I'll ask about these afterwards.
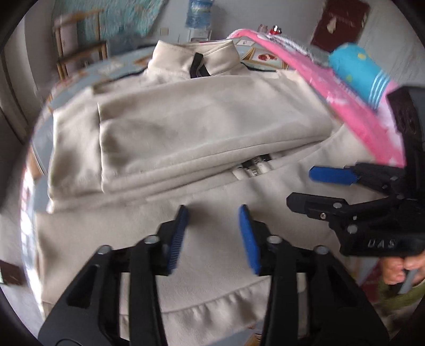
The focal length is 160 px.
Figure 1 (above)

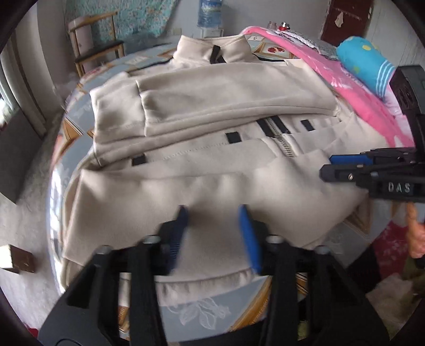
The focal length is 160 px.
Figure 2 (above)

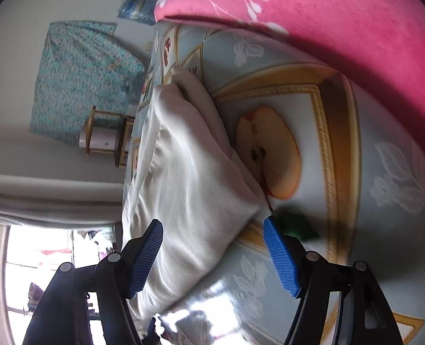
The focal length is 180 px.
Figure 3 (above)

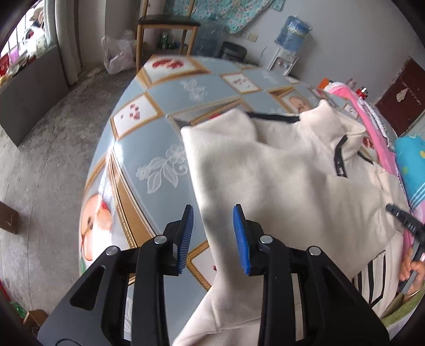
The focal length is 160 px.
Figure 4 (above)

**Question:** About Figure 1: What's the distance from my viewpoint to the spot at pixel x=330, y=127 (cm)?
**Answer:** 22.5 centimetres

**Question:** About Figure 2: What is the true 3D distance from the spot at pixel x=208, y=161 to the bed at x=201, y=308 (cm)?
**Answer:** 13.5 centimetres

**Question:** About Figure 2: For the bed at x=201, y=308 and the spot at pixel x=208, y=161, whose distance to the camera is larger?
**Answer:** the spot at pixel x=208, y=161

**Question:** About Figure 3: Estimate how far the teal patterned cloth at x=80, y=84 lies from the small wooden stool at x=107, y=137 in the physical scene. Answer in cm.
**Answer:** 65.0 centimetres

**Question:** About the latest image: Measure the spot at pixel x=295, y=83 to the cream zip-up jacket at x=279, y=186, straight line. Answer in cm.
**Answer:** 36.6 centimetres

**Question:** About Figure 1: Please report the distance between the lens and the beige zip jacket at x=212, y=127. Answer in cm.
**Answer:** 18.8 centimetres

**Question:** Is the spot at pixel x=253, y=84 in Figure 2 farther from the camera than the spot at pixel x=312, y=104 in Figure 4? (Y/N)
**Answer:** N

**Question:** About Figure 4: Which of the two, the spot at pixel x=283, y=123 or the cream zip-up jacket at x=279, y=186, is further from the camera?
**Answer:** the spot at pixel x=283, y=123

